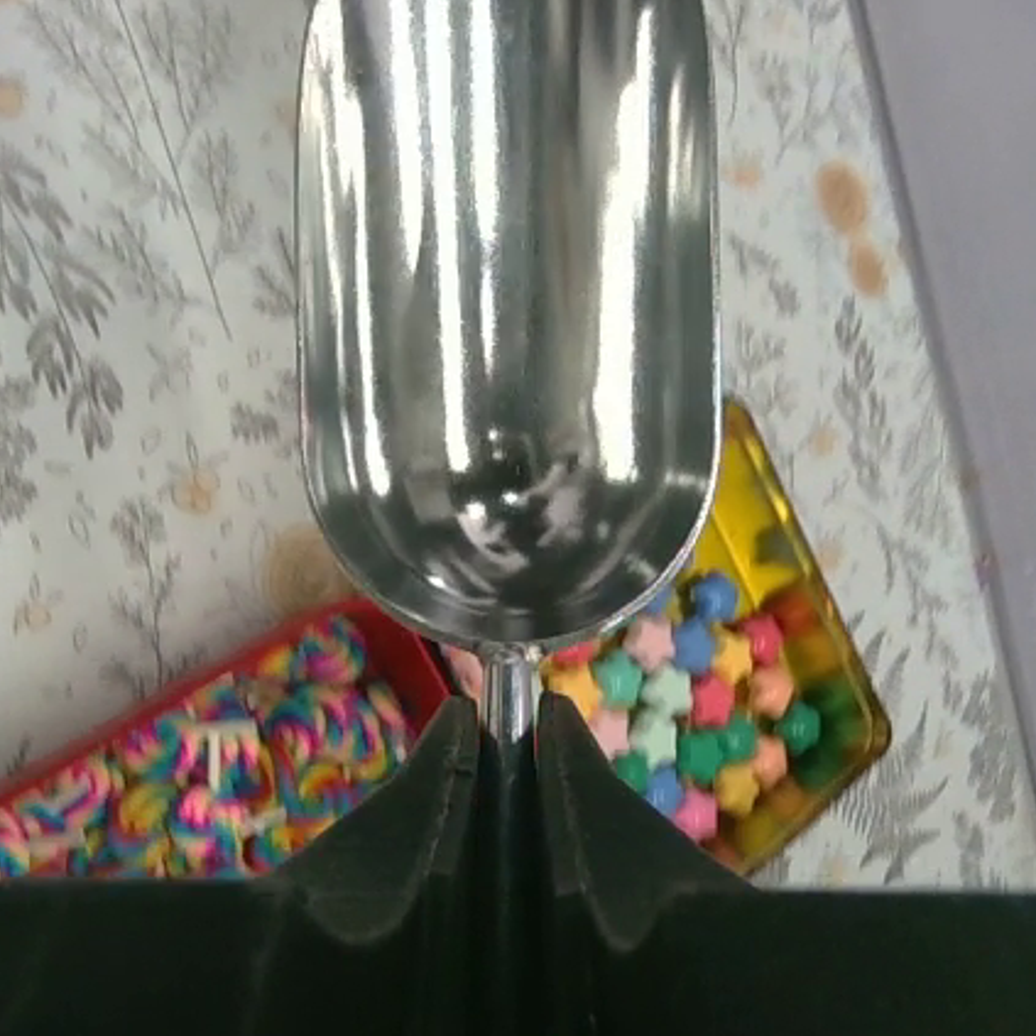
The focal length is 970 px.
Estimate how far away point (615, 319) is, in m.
0.123
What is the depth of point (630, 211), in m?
0.121
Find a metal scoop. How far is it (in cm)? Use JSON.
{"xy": [505, 153], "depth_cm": 11.8}
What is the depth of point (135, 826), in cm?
30.1
